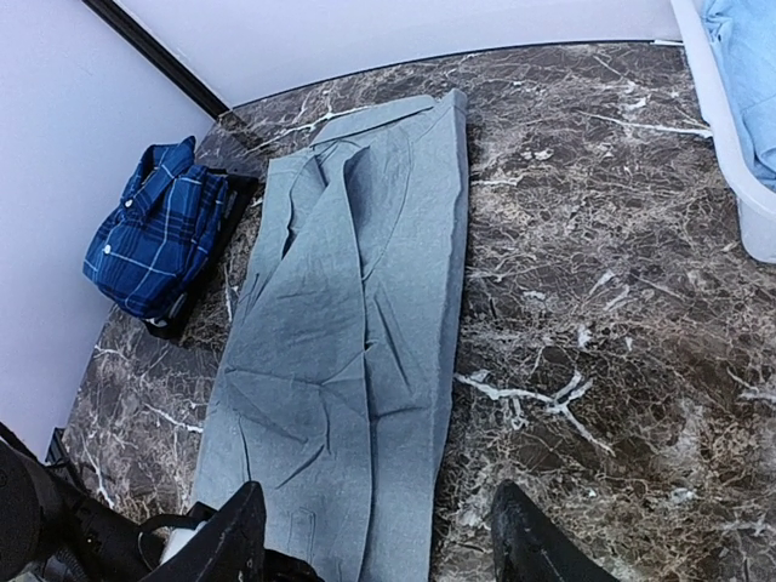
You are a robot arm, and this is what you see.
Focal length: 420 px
(1) How much lateral travel brings the tool tip in line with the cloth at 330,409?
1) left 4 cm
2) right 4 cm
Solution: 1
